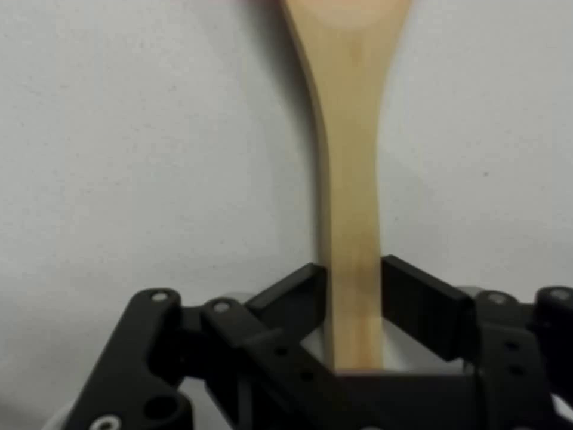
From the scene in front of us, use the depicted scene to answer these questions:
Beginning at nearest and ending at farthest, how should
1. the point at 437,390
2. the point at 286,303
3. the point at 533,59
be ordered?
the point at 437,390 < the point at 286,303 < the point at 533,59

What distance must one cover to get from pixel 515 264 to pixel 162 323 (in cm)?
13.5

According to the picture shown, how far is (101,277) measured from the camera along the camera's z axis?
0.150 m

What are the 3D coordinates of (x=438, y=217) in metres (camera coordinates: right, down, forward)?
(0.055, 0.001, 0.163)

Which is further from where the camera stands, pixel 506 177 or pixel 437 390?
pixel 506 177

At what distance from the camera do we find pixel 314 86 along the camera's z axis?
0.139 metres

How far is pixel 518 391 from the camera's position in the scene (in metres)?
0.080

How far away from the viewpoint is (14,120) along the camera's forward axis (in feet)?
0.442

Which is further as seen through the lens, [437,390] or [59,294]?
[59,294]

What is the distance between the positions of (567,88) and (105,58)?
15.7 centimetres

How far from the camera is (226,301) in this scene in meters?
0.120

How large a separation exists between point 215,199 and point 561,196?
0.129 metres

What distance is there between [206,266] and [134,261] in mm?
25

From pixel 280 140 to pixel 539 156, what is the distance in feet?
0.312

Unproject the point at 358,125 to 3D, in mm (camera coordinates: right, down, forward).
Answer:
(23, -29, 145)

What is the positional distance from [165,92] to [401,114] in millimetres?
80

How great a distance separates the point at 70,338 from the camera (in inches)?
6.03

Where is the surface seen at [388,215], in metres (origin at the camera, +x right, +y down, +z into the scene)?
(0.037, 0.000, 0.160)

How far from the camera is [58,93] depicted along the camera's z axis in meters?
0.135

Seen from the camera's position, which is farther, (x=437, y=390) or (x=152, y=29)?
(x=152, y=29)

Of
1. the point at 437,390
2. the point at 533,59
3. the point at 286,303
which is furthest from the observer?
the point at 533,59

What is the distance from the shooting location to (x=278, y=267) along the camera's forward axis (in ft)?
0.518

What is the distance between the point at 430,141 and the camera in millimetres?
156
